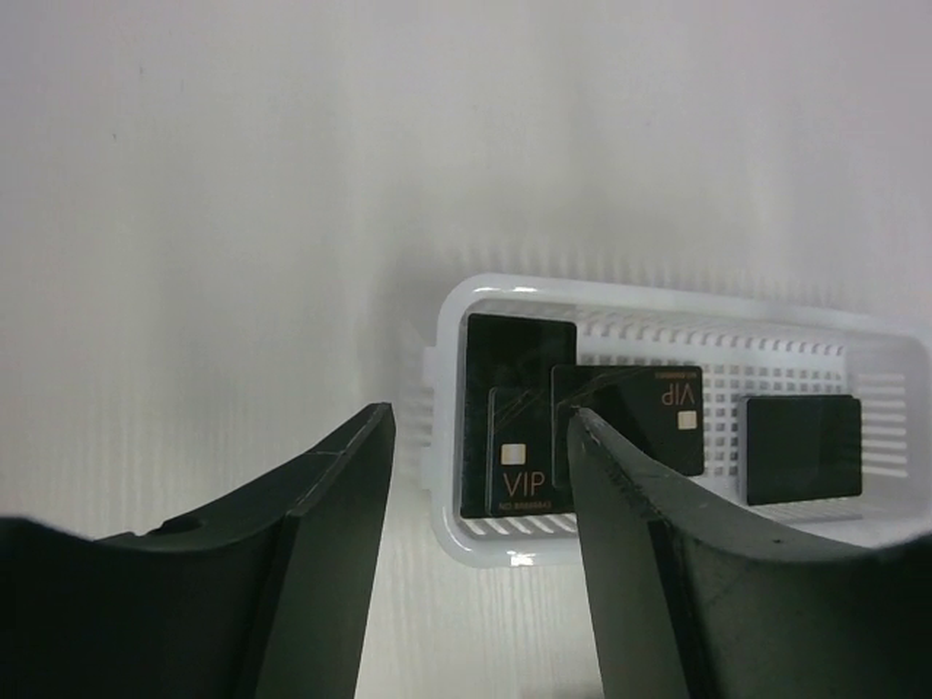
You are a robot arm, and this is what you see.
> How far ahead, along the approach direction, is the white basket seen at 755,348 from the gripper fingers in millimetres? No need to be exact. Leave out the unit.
123
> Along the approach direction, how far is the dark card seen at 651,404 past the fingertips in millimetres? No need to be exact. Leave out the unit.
82
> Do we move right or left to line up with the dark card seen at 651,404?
right
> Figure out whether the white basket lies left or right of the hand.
right
